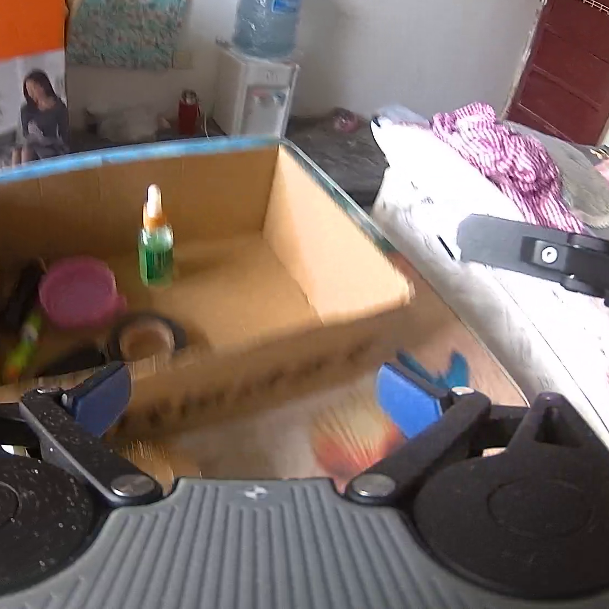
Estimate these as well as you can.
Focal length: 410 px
Where should a highlight box go to cover the dropper bottle at (155, 239), right or left?
a. right b. left
b
Want the dropper bottle at (155, 239) farther from the image centre? Push it from which side, left or right?
a. left b. right
b
